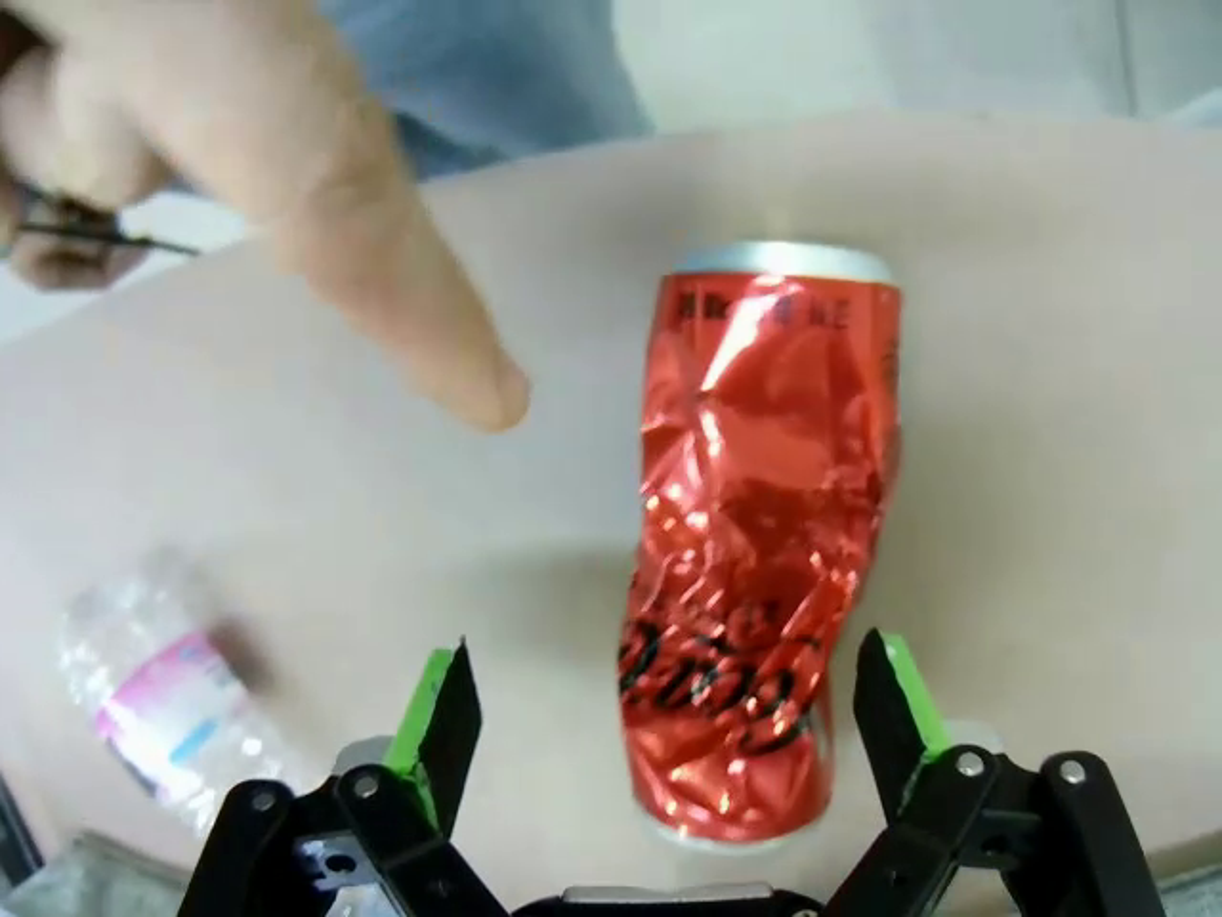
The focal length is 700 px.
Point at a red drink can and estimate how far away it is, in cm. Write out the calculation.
Position in the image: (764, 554)
Edge pixels: (641, 532), (871, 554)
Apparent span = √((871 - 641)² + (554 - 532)²) = 231 px
True span ≈ 4.7 cm
Depth = focal length · true span / apparent span = 700 · 4.7 / 231 = 14.2 cm
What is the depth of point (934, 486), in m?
0.165
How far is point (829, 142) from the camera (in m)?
0.157
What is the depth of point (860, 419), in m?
0.123
